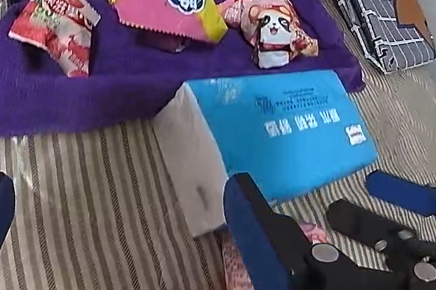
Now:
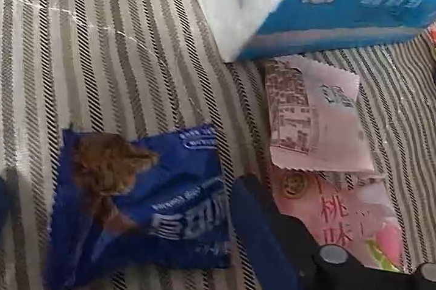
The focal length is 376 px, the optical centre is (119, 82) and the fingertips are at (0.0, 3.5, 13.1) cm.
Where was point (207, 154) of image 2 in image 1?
out of view
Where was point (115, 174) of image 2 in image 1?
out of view
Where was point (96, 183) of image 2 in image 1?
out of view
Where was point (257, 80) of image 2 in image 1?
[215, 245]
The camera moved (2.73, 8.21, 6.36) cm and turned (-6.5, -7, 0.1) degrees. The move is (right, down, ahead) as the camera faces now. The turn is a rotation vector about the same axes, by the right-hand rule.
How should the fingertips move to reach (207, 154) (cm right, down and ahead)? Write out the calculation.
In image 1: out of view, so can't triangulate
Depth by eye ≈ 12.1 cm
Right of the camera = (x − centre x) × depth / focal length = (207 − 119) × 12.1 / 376 = 2.8 cm
Down from the camera = (y − centre y) × depth / focal length = (154 − 82) × 12.1 / 376 = 2.3 cm
Offset = (right, down, depth) − fingertips = (2.8, 2.3, 12.1) − (0.0, 3.5, 13.1) = (2.8, -1.2, -1.0) cm
Between the fingers? maybe
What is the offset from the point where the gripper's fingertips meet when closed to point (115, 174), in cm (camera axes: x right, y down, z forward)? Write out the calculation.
In image 1: out of view, so can't triangulate
Depth by eye ≈ 11.6 cm
Right of the camera = (x − centre x) × depth / focal length = (115 − 119) × 11.6 / 376 = -0.1 cm
Down from the camera = (y − centre y) × depth / focal length = (174 − 82) × 11.6 / 376 = 2.8 cm
Offset = (right, down, depth) − fingertips = (-0.1, 2.8, 11.6) − (0.0, 3.5, 13.1) = (-0.1, -0.7, -1.5) cm
Between the fingers? yes
